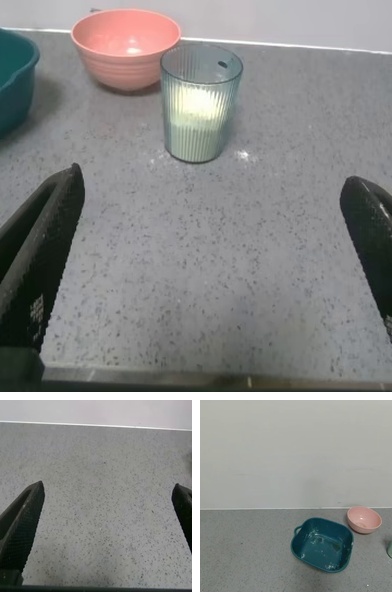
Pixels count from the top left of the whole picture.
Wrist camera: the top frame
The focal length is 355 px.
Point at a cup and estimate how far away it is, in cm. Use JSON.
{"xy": [202, 103], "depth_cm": 34.8}
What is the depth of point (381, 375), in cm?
26.7
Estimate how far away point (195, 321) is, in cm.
28.9
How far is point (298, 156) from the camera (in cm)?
43.3
